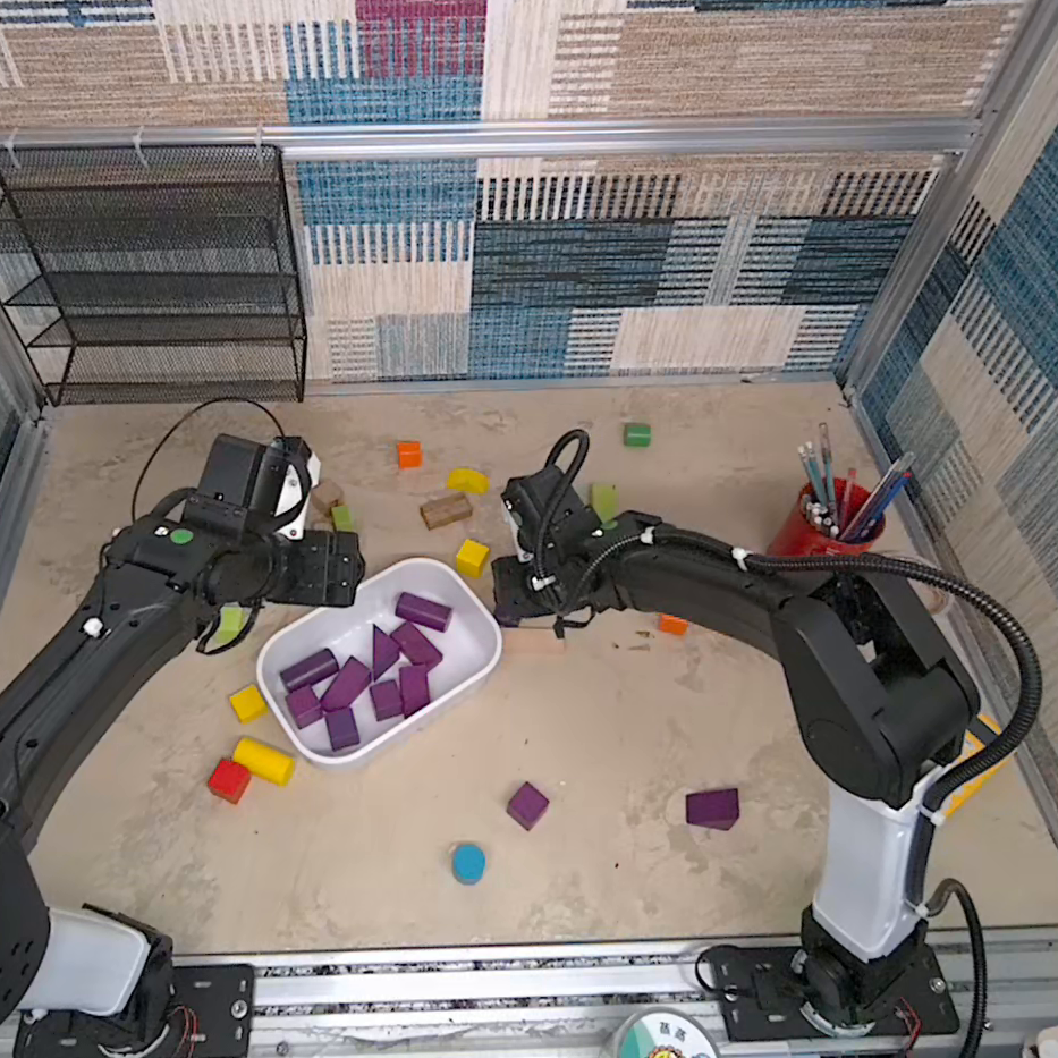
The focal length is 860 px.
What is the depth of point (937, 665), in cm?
53.2
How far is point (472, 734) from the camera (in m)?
0.92
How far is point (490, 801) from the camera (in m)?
0.86
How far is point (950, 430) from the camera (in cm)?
106.3
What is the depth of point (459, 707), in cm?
92.1
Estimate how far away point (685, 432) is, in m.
1.18
